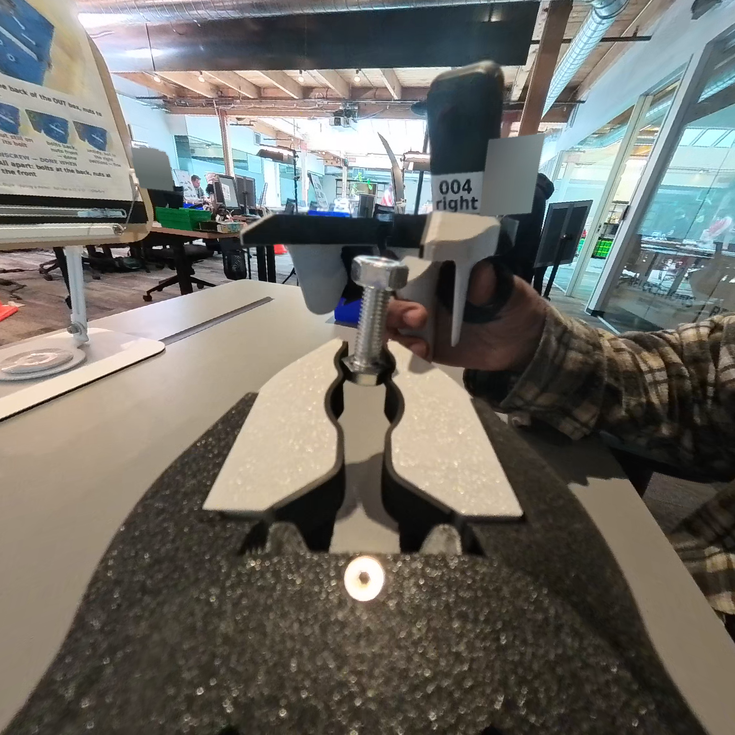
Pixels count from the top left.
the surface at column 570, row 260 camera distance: 165 centimeters
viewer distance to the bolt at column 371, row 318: 10 centimeters
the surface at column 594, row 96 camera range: 498 centimeters
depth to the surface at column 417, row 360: 11 centimeters
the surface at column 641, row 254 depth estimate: 316 centimeters
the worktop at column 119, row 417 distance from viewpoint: 30 centimeters
